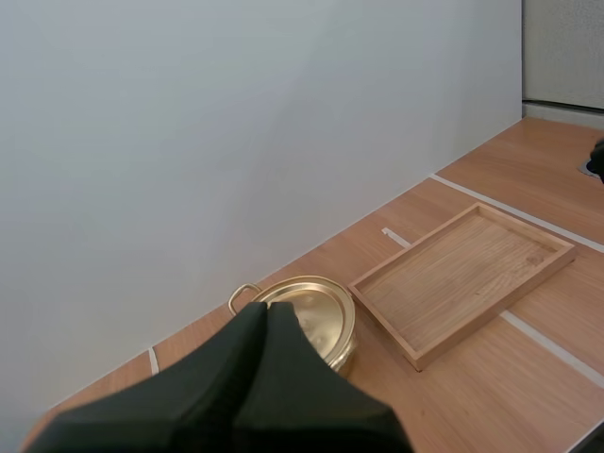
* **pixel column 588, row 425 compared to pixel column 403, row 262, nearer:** pixel column 588, row 425
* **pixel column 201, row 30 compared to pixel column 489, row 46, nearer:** pixel column 201, row 30
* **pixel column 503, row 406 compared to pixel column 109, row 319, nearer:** pixel column 503, row 406
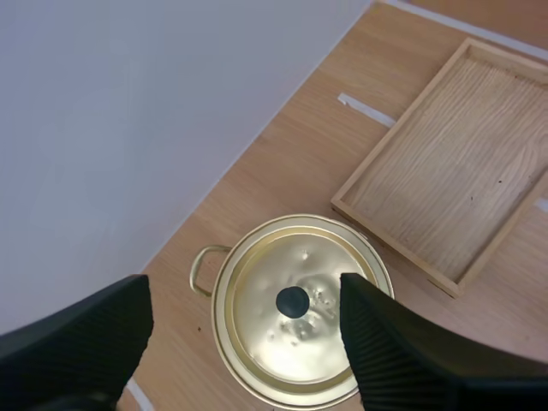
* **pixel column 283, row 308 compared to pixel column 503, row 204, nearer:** pixel column 283, row 308
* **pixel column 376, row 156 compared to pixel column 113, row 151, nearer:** pixel column 113, row 151
